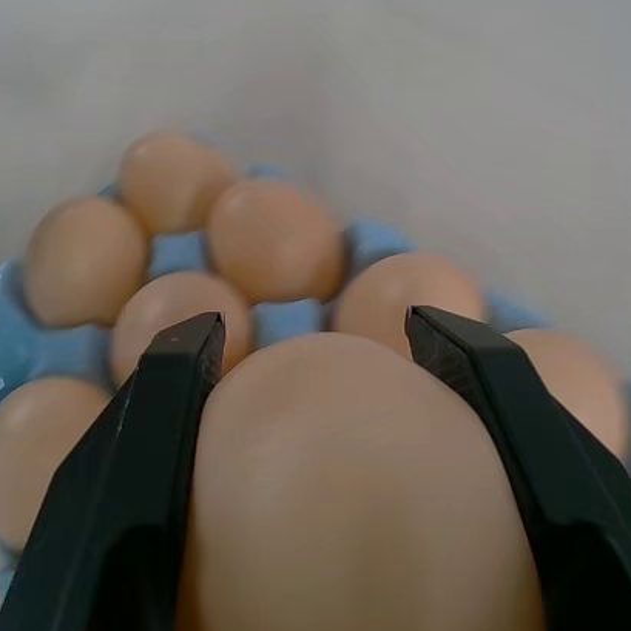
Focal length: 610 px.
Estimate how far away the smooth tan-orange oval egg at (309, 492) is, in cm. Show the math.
Real size ≈ 3.3 cm
Endpoints: (193, 492), (509, 492)
Size in pixels = 509 - 193 = 316 px
Depth = focal length × real size / size in pixels = 610 × 3.3 / 316 = 6.4 cm
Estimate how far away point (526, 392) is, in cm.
7.0
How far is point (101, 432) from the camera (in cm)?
6.6
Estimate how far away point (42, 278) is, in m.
0.183
